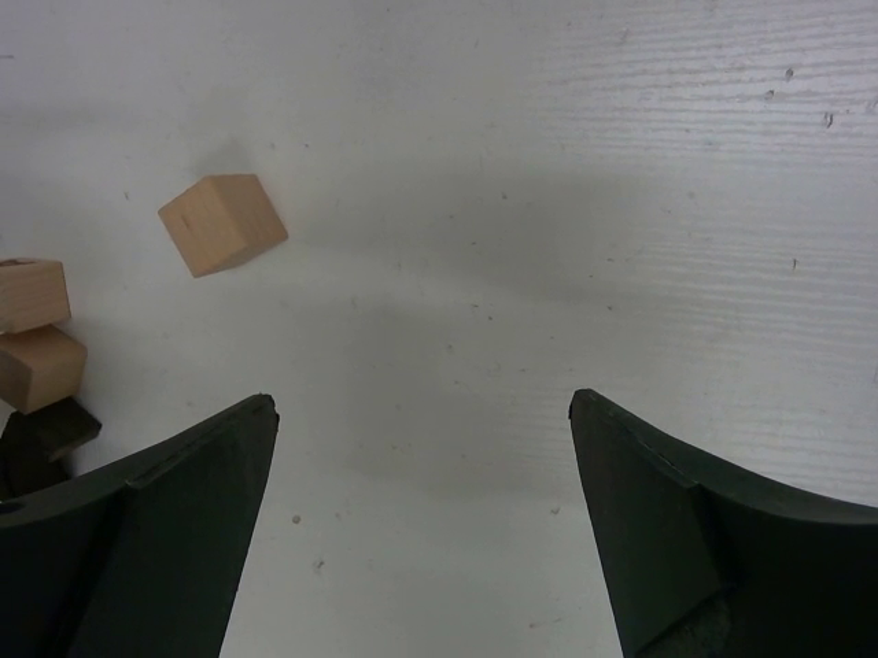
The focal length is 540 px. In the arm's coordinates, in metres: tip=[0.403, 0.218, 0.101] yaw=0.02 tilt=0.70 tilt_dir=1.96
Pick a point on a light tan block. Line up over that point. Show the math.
Light tan block: at (34, 302)
Where the gripper would land: (481, 340)
Error right in the image ≈ -0.212 m
Error up in the image ≈ 0.011 m
Image right, in the arm's axes = (cos(yaw), sin(yaw)) = (cos(0.02), sin(0.02)) = (1.000, 0.020)
Image up, in the arm's axes = (-sin(yaw), cos(yaw)) = (-0.020, 1.000)
Move = error right · image right + error up · image up = -0.212 · (1.000, 0.020) + 0.011 · (-0.020, 1.000) = (-0.212, 0.007) m
Goal = tip + move = (0.403, 0.218) + (-0.212, 0.007) = (0.191, 0.225) m
Length of the move = √((-0.212)² + 0.007²) = 0.212 m
Lined up to begin with (within 0.02 m)? 0.212 ≥ 0.02, so no
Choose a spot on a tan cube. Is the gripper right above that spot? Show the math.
Tan cube: at (224, 220)
Where the gripper would land: (481, 340)
Error right in the image ≈ -0.090 m
Error up in the image ≈ 0.049 m
Image right, in the arm's axes = (cos(yaw), sin(yaw)) = (cos(0.02), sin(0.02)) = (1.000, 0.020)
Image up, in the arm's axes = (-sin(yaw), cos(yaw)) = (-0.020, 1.000)
Move = error right · image right + error up · image up = -0.090 · (1.000, 0.020) + 0.049 · (-0.020, 1.000) = (-0.091, 0.047) m
Goal = tip + move = (0.403, 0.218) + (-0.091, 0.047) = (0.312, 0.265) m
Length of the move = √((-0.091)² + 0.047²) = 0.102 m
Lined up (within 0.02 m)? 0.102 ≥ 0.02, so no
